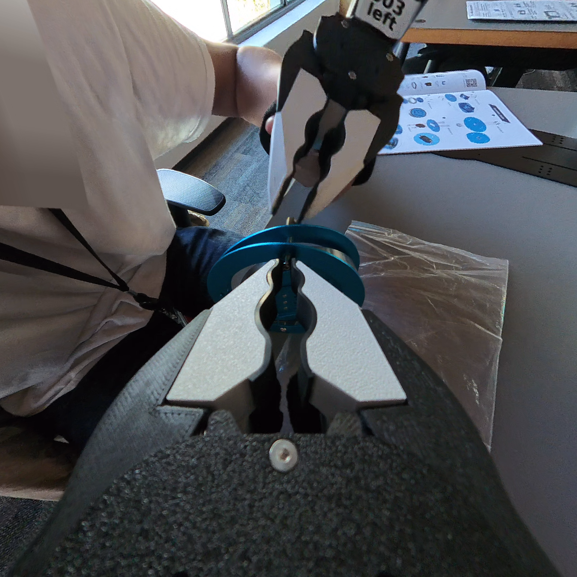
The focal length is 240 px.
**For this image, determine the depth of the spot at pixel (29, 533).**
around 74.3 centimetres

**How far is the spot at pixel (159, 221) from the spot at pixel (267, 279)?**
around 36.2 centimetres

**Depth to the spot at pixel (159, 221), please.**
around 39.6 centimetres

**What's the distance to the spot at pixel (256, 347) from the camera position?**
around 7.9 centimetres

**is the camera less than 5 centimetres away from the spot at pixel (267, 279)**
no

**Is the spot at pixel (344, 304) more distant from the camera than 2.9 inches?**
yes

